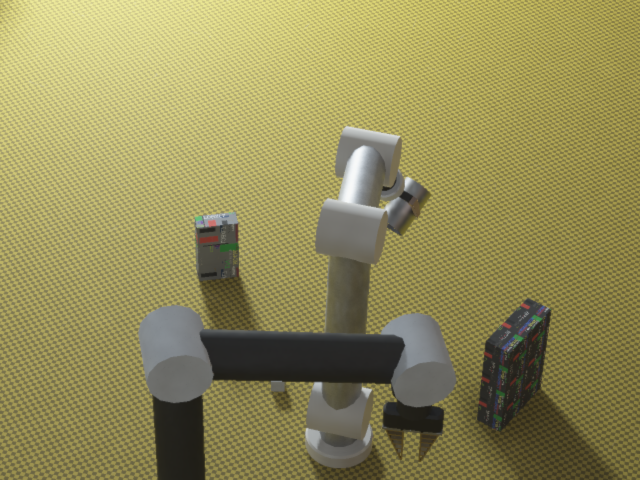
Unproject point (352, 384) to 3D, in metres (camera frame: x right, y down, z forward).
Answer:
(0.063, 0.281, 3.583)

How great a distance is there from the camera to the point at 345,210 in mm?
3372

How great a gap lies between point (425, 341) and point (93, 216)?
1.444m

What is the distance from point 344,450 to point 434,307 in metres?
0.500

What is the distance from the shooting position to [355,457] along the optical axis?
3.673 metres

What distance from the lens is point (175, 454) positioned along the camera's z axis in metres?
3.029

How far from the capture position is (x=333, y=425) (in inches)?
142.78

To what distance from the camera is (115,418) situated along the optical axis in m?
3.777

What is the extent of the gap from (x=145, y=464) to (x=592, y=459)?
900 mm

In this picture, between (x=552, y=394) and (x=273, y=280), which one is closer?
(x=552, y=394)

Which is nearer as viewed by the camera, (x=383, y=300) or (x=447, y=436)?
(x=447, y=436)

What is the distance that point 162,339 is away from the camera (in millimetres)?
2887

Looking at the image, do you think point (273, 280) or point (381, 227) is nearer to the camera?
point (381, 227)

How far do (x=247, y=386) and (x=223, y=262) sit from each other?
341 mm

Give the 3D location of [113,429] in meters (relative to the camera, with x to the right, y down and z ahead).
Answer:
(-0.421, 0.387, 3.754)

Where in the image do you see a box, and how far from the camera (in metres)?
[513,364], 3.662 metres

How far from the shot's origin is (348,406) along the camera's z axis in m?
3.614

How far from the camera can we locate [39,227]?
4.218 meters
